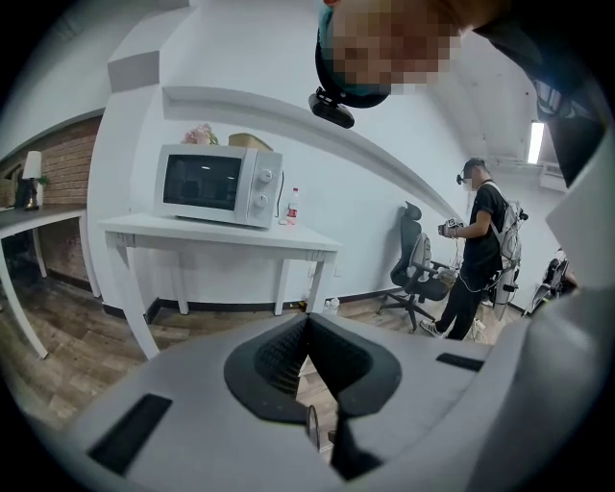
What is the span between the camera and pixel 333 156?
0.991 m

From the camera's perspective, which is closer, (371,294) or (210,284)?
(210,284)

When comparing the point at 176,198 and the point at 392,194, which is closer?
the point at 176,198

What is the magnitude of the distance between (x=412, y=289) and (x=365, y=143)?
1318 mm

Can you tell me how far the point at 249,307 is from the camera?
41.62 inches

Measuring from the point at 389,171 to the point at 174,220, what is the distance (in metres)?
1.657

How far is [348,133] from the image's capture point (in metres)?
0.870

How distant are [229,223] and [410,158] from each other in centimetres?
163.0

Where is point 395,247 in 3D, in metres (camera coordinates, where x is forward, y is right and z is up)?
(1.545, 1.060, -0.045)

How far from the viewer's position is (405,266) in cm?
127.4

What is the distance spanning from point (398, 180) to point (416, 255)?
0.800 m

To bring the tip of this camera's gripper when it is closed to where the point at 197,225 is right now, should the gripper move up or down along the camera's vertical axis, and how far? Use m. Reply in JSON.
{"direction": "up", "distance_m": 0.107}

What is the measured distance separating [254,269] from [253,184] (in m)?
0.735

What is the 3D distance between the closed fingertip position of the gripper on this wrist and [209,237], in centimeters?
33.5

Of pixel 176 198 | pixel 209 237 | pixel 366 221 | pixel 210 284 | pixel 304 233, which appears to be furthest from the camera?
pixel 366 221

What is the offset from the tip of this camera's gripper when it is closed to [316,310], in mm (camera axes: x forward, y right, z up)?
(452, 37, -224)

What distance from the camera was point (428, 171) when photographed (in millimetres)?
1262

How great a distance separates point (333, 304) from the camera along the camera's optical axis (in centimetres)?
114.4

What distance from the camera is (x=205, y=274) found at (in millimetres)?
873

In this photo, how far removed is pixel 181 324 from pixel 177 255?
48.4 cm

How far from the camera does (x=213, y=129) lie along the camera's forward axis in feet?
2.164

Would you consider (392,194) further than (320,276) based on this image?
Yes

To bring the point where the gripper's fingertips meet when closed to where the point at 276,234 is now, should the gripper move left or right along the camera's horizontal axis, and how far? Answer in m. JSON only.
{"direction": "left", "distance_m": 0.100}

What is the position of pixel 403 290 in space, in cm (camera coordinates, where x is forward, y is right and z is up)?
(182.8, 142.9, -69.2)

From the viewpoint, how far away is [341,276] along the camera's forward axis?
1324 mm

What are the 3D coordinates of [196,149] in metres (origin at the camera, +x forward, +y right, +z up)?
(0.338, -0.340, 0.294)

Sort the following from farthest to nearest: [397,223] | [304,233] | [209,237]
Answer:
[397,223] → [304,233] → [209,237]
